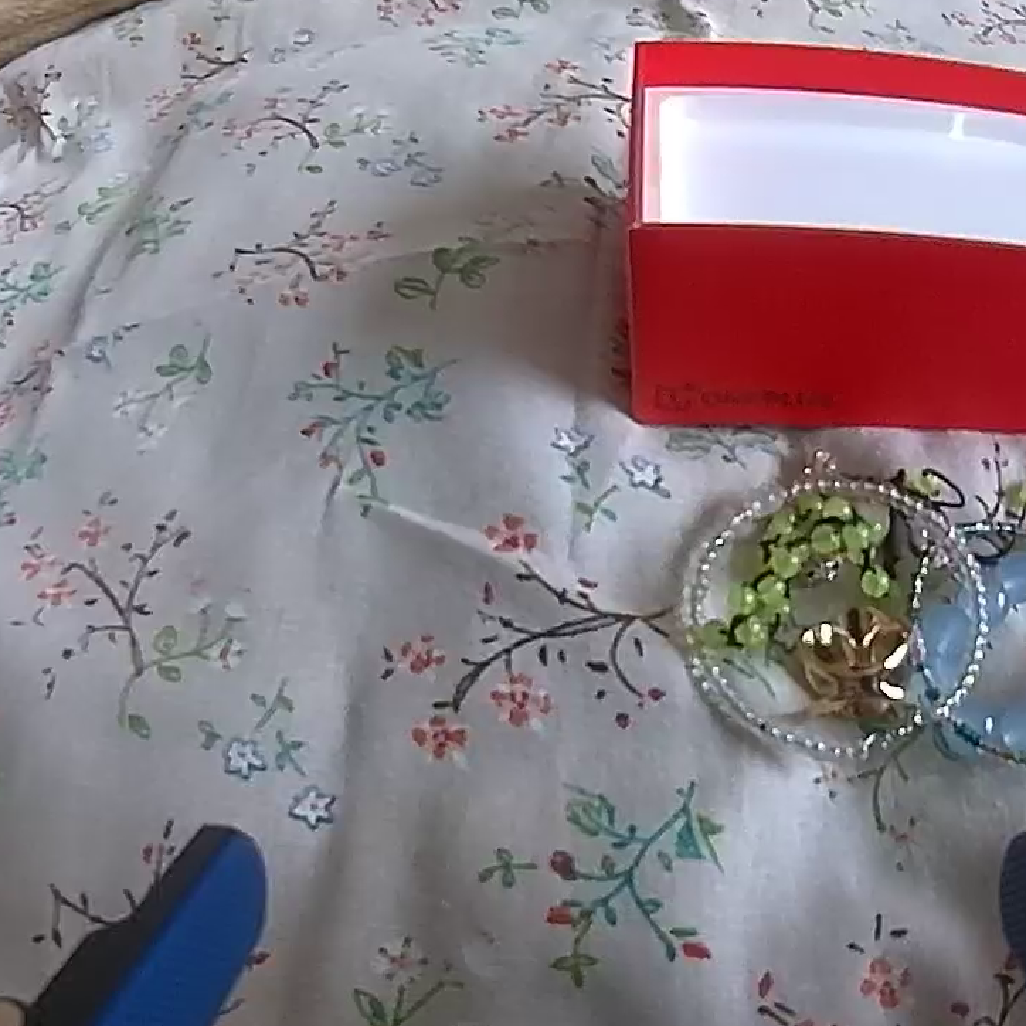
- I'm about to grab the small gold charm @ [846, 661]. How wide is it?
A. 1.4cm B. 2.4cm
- B
